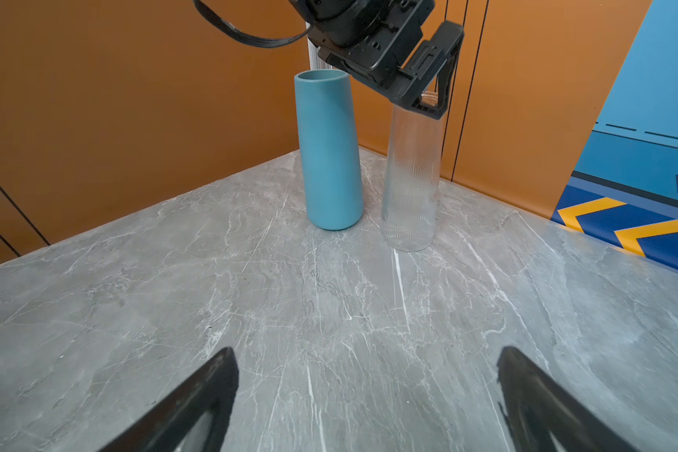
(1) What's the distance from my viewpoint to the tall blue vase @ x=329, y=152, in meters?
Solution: Roughly 0.365 m.
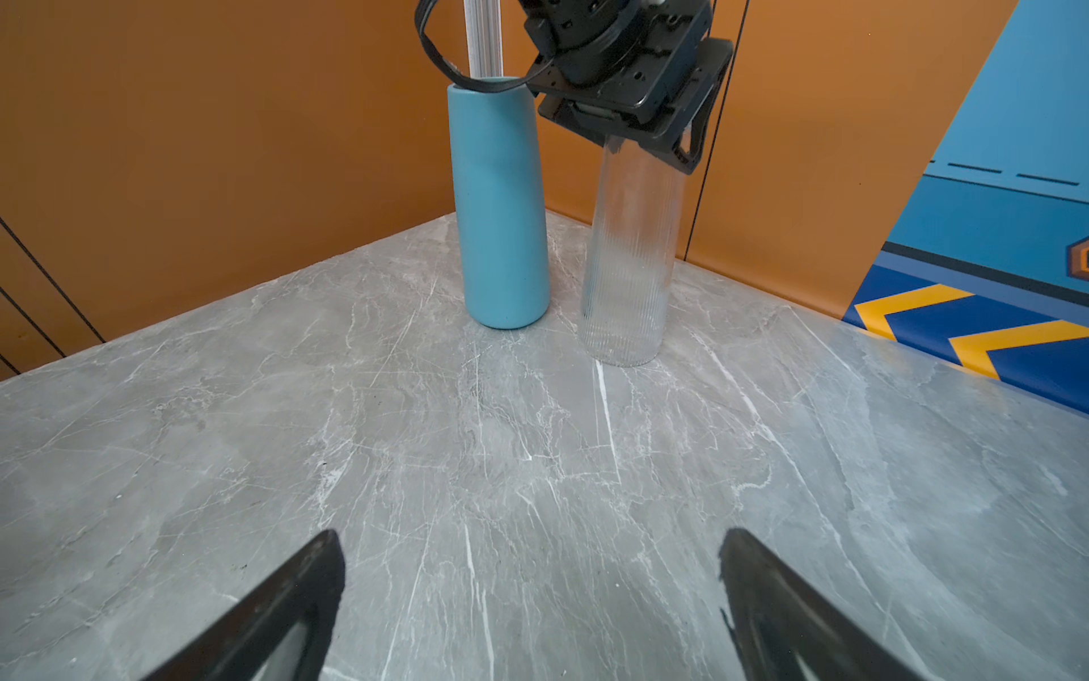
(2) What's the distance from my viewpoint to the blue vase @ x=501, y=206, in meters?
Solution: Roughly 0.343 m.
